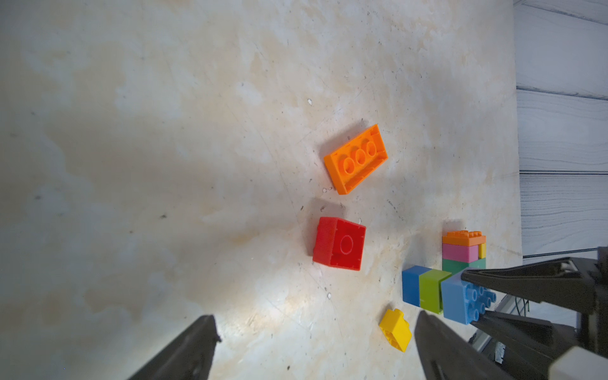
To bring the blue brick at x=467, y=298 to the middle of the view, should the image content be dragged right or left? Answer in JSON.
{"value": "left"}

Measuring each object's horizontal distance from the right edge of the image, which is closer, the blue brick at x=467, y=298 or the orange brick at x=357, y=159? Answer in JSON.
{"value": "the blue brick"}

